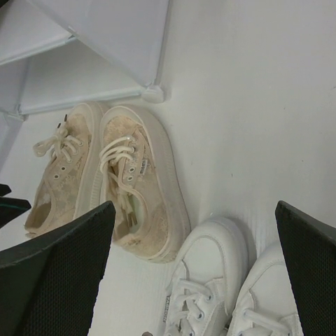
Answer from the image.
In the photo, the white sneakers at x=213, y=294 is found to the right of the gripper.
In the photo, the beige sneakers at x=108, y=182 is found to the left of the gripper.
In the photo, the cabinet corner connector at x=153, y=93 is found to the left of the gripper.
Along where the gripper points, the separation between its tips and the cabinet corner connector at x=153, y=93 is 28.3 cm.
